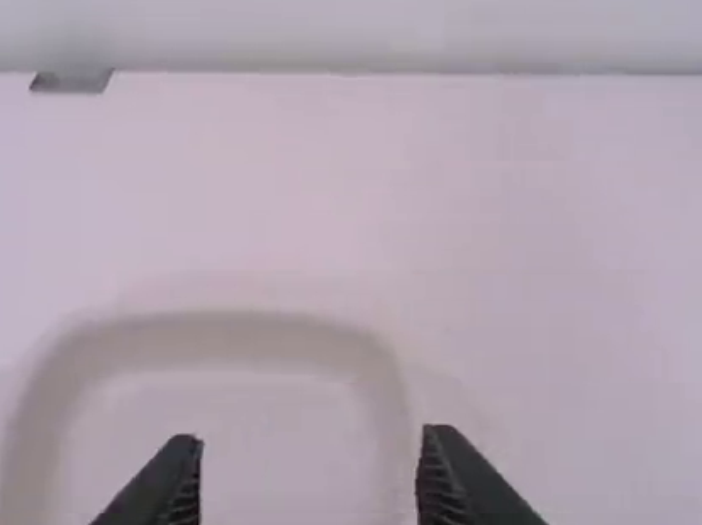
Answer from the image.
The shallow white dish at (295, 402): how far in front of the fingers, along the direction the hand points?
The forward distance from the fingertips along the approach axis to the shallow white dish at (295, 402) is 0.198 metres.

